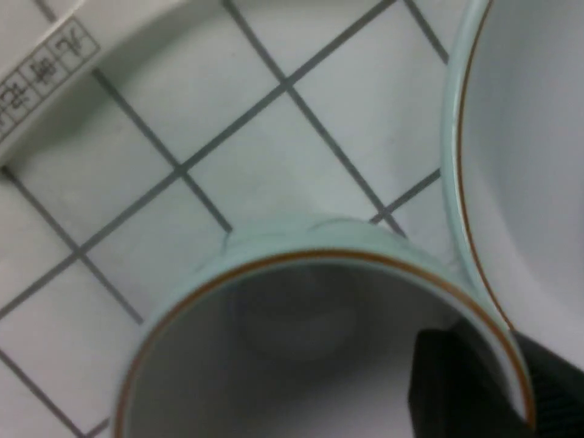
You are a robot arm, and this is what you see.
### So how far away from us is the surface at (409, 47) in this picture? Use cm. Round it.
Roughly 16 centimetres.

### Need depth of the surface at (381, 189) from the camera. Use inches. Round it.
About 6 inches from the camera.

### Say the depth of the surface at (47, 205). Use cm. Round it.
It's about 15 centimetres away.

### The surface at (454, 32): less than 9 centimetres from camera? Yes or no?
No.

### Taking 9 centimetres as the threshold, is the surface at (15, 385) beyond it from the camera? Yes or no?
Yes.

